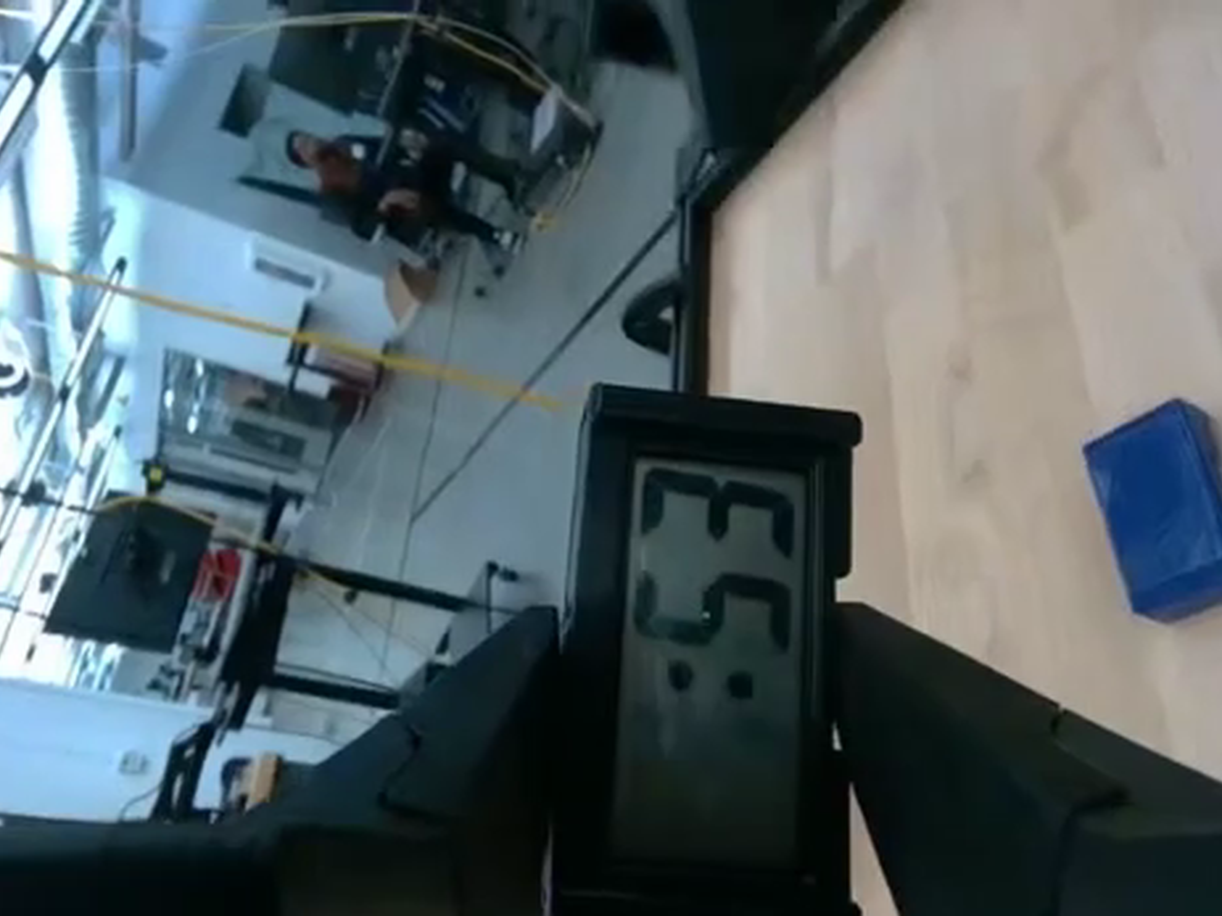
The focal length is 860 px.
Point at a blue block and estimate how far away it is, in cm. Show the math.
Position in the image: (1189, 555)
Opposite edges: (1131, 424), (1210, 605)
Size in the image = sqrt((1210 - 1131)^2 + (605 - 424)^2) = 197 px
Actual size ≈ 6.1 cm
Distance = focal length * actual size / size in the image = 860 * 6.1 / 197 = 26.6 cm
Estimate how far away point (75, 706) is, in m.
3.551
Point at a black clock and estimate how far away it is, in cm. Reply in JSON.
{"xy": [700, 856], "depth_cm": 9.6}
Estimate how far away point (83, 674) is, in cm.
369.3
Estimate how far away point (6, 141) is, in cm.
431.8
